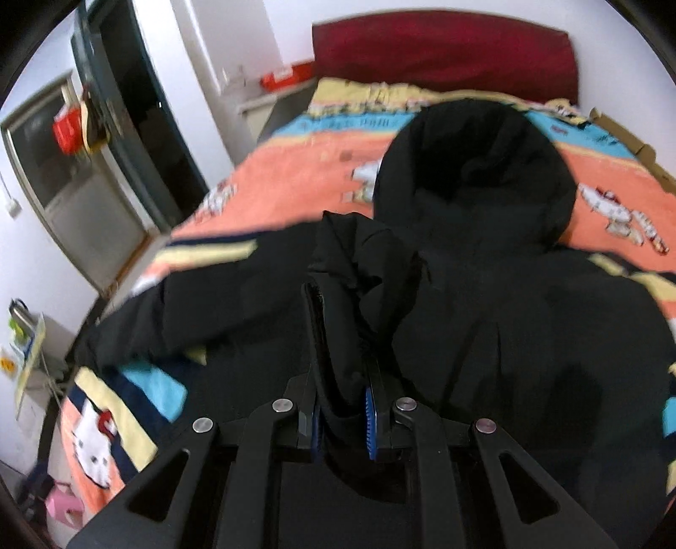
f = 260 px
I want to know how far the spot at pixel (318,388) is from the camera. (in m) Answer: ~0.085 m
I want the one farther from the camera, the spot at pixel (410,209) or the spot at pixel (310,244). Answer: The spot at pixel (310,244)
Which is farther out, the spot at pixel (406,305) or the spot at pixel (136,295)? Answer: The spot at pixel (136,295)
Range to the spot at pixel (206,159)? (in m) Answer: ~1.081 m
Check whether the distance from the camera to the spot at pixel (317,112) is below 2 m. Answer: Yes
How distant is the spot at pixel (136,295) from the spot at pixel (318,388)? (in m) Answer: ~0.412 m
